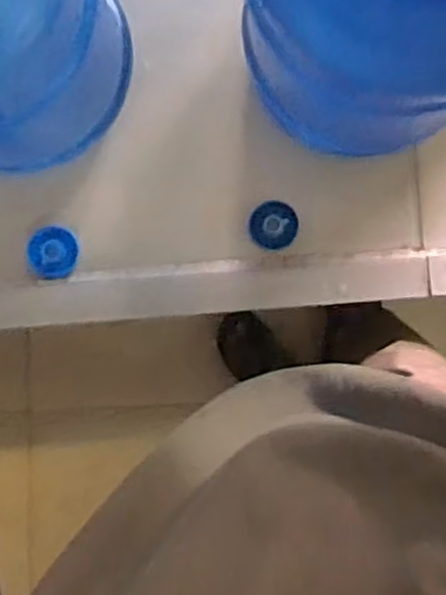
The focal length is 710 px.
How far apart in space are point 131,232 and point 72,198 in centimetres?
7.9

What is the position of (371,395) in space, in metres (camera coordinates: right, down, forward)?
(0.105, 0.068, 0.498)

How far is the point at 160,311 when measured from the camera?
2.637ft

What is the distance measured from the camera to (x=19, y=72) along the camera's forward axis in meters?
0.526

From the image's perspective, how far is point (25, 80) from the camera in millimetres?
544

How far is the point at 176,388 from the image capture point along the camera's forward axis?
154.0 centimetres

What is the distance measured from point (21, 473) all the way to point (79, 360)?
0.235 m

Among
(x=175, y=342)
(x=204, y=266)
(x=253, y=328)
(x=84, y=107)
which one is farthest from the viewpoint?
(x=175, y=342)

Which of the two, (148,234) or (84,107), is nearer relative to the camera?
(84,107)

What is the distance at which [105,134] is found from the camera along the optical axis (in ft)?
2.661

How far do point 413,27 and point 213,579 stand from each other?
15.32 inches

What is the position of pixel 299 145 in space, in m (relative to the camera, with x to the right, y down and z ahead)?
(0.089, -0.177, 0.807)

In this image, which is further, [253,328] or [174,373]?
[174,373]

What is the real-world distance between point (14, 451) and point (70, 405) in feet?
0.429

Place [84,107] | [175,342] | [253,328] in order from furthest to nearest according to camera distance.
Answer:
[175,342] > [253,328] > [84,107]

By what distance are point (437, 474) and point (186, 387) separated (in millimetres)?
1233

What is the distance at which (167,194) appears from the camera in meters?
0.820

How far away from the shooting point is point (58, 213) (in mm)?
821

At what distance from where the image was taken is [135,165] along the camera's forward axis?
0.821 m

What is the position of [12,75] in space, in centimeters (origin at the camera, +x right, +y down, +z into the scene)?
(-15.5, -16.4, 52.0)

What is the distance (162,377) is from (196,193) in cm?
78.1

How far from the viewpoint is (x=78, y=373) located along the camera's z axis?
1489mm
